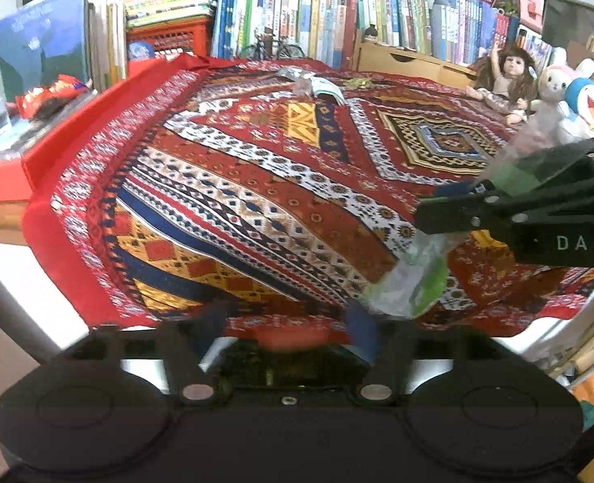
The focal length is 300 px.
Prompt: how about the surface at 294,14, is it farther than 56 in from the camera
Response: no

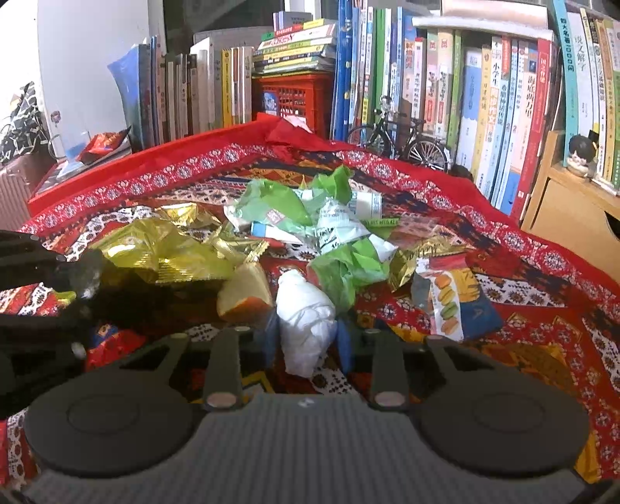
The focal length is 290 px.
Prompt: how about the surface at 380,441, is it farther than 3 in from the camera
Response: no

